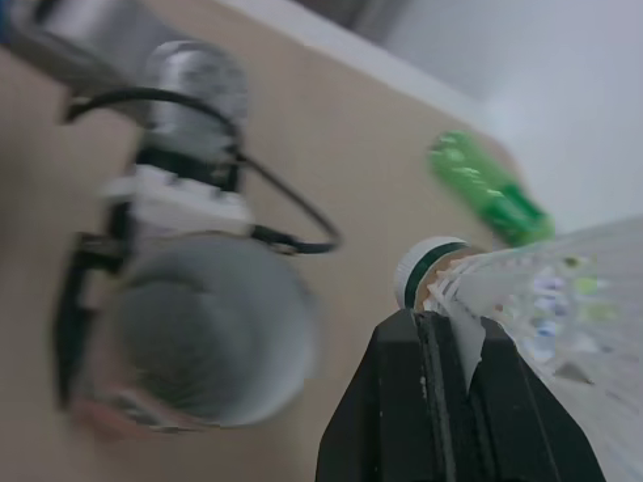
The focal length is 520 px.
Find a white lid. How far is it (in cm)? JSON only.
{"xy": [411, 267], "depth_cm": 12.2}
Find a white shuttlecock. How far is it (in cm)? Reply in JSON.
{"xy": [621, 345], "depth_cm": 12.5}
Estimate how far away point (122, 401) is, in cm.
20.8
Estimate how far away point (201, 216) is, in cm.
24.3
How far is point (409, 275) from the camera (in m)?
0.12
